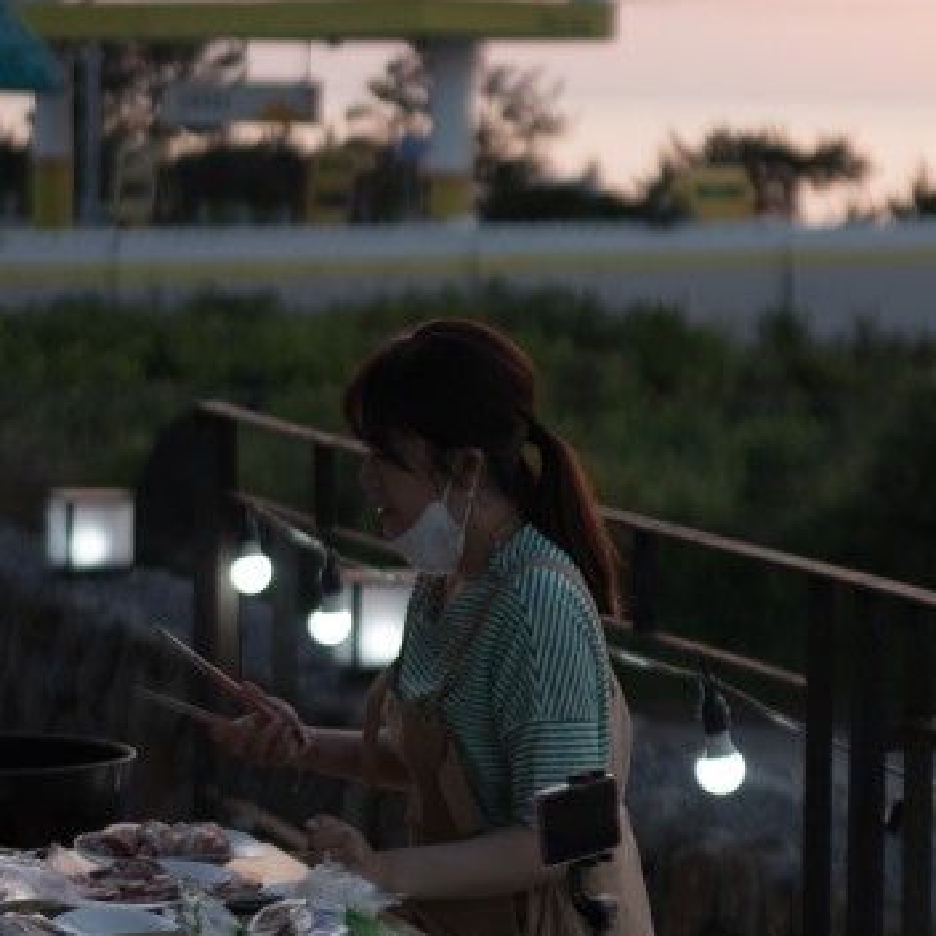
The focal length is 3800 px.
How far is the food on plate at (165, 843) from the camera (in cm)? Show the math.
Endpoints: (76, 840), (239, 847)
Actual size ≈ 18.2 cm
Size in the image = √((239 - 76)² + (847 - 840)²) = 163 px
Depth = focal length · actual size / size in the image = 3800 · 18.2 / 163 = 424.3 cm
